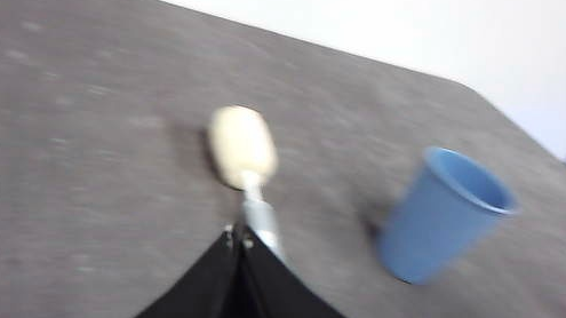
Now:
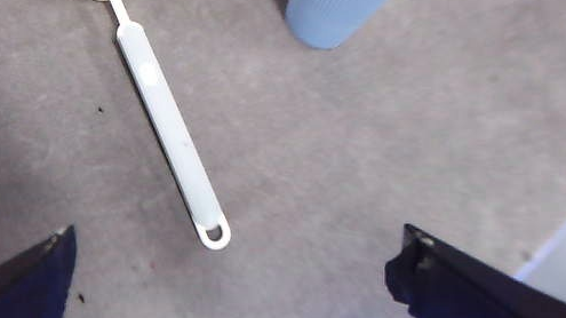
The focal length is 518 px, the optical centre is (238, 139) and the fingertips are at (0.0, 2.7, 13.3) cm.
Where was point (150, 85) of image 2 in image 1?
[268, 245]
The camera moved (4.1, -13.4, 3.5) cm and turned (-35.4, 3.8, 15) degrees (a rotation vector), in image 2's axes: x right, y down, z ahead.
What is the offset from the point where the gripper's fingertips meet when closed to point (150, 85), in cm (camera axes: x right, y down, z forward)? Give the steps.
Match in image 1: (268, 245)
Lens distortion: small
Corrected for the turn = (268, 245) rotated by (35.4, -3.8, -15) degrees = (217, -94)
Parallax in y = -94 − 85 = -179 px
Pixels from centre = -94 − 139 = -233 px
Depth = (focal length × move down − pixels from centre × move ahead) ÷ parallax = (518 × (-13.4) − (-233) × 3.5) ÷ (-179) = (-6941.2 − (-815.5)) ÷ (-179) = -6125.7 ÷ (-179) = 34.2 cm
Right of the camera = (x − centre x) × depth ÷ focal length = (150 − 238) × 34.2 ÷ 518 = -5.8 cm
Down from the camera = (y − centre y) × depth ÷ focal length = (85 − 139) × 34.2 ÷ 518 = -3.6 cm
Offset = (right, down, depth) − fingertips = (-5.8, -3.6, 34.2) − (0.0, 2.7, 13.3) = (-5.8, -6.3, 20.9) cm
Between the fingers? no
